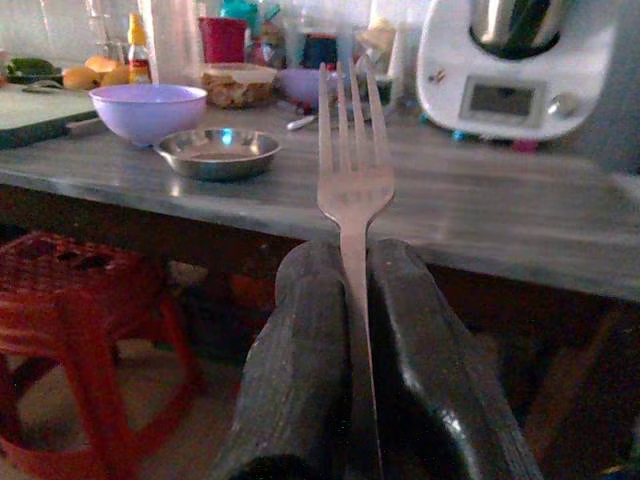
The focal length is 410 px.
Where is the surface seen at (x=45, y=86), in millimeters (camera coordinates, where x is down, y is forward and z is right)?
(-277, 761, -515)

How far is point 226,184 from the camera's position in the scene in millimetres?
411

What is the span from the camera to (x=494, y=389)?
5.9 centimetres

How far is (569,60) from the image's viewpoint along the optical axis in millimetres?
605

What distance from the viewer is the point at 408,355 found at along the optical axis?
60 millimetres

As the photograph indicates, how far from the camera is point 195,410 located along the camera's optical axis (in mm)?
1020

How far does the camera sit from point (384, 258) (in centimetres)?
8.5

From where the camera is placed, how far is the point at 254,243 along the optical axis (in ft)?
1.212

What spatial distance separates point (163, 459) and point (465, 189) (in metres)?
0.879

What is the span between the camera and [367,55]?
2.581 feet

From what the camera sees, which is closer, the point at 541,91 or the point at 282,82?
the point at 541,91

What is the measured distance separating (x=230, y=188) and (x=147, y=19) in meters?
0.383

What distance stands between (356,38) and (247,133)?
468 mm

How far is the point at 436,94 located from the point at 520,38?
141 mm

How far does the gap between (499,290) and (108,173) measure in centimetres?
40.1

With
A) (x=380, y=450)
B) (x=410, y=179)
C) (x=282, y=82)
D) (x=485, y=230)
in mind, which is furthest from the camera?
(x=282, y=82)

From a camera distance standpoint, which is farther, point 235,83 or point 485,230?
point 235,83

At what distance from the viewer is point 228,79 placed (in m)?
0.695

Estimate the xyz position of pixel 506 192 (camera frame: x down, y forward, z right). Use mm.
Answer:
(-47, 453, 208)

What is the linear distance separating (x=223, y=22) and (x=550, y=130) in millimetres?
602

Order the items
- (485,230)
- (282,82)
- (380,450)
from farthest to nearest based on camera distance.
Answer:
(282,82)
(485,230)
(380,450)

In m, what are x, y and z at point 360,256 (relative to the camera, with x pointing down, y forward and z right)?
(0.005, 0.094, 0.009)

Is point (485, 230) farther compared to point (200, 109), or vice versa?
point (200, 109)
